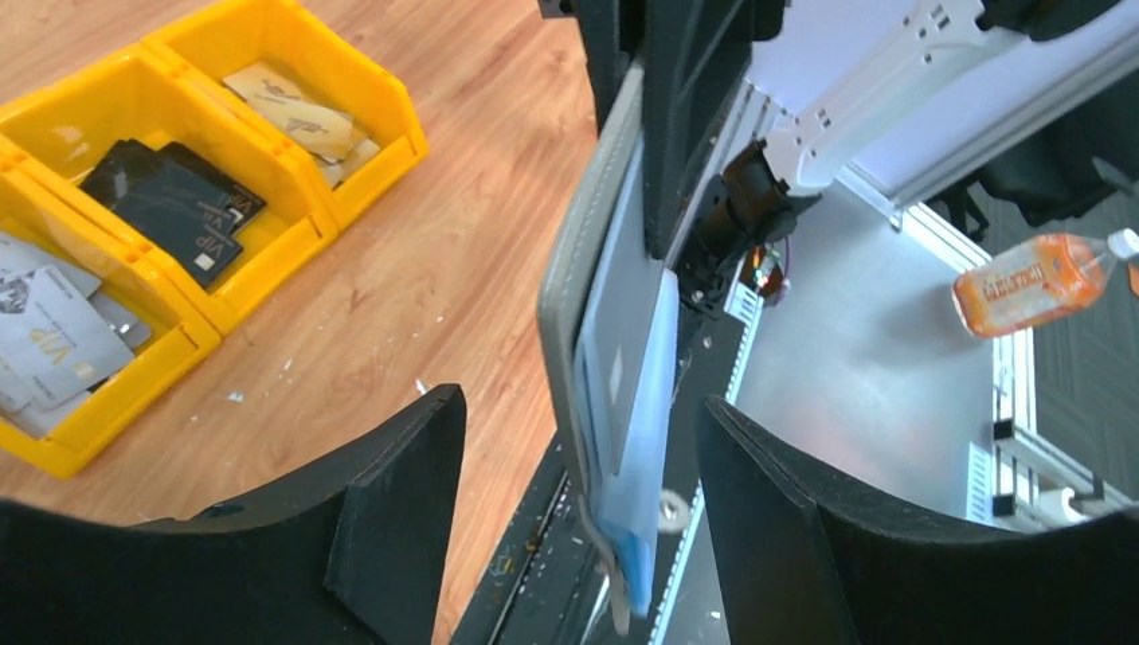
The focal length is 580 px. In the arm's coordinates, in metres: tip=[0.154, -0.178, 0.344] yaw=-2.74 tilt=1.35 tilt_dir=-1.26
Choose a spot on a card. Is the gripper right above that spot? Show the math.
Card: at (61, 348)
Where the gripper would land: (577, 400)
Offset right in the image ≈ -0.239 m
Offset up in the image ≈ 0.097 m
Image right, in the arm's axes = (cos(yaw), sin(yaw)) = (cos(-2.74), sin(-2.74)) = (-0.920, -0.391)
Image up, in the arm's axes = (-sin(yaw), cos(yaw)) = (0.391, -0.920)
Move = offset right × image right + offset up × image up = -0.239 × (-0.920, -0.391) + 0.097 × (0.391, -0.920) = (0.258, 0.004) m
Target = tip + move = (0.154, -0.178) + (0.258, 0.004) = (0.412, -0.174) m
Distance to move = √(0.258² + 0.004²) = 0.258 m
Lined up (within 0.02 m)? 0.258 ≥ 0.02, so no
